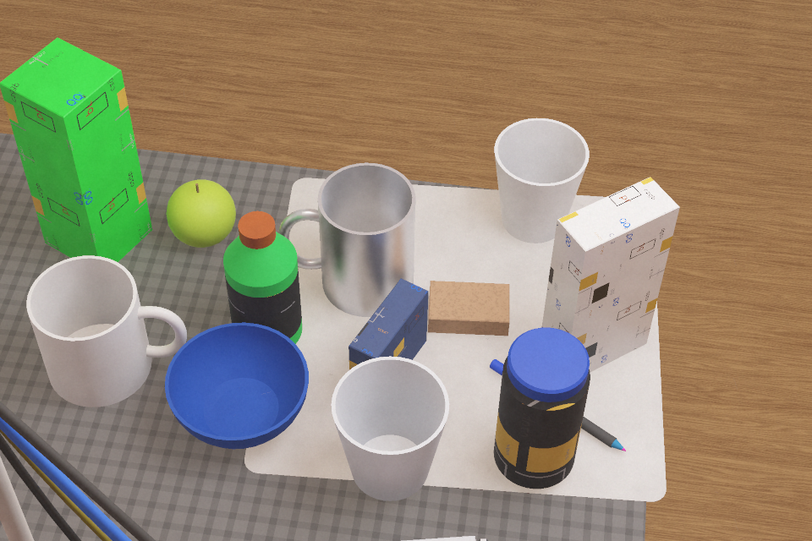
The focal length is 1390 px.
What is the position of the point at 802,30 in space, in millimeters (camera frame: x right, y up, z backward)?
(729, 443, -2557)

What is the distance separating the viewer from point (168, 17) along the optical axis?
8.395 feet

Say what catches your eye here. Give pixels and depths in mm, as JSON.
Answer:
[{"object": "cup", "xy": [390, 422], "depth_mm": 1151}]

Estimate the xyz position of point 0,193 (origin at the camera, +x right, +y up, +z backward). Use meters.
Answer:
(-0.390, 0.074, -1.336)

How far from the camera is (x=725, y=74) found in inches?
97.52

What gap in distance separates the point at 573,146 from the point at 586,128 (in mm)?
1128

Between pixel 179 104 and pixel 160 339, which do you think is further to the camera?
pixel 179 104

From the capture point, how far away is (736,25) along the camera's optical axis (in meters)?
2.562

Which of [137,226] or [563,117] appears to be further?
[563,117]

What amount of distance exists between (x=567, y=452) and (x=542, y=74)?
146.1 centimetres

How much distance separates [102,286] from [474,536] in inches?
15.22

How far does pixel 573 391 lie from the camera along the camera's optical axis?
103.5 cm

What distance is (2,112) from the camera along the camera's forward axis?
2.396 meters

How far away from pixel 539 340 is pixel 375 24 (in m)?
1.588

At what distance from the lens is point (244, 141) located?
92.79 inches

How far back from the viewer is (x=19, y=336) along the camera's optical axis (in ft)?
4.029

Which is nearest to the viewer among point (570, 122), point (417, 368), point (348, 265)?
point (417, 368)

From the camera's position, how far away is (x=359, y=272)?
47.15 inches
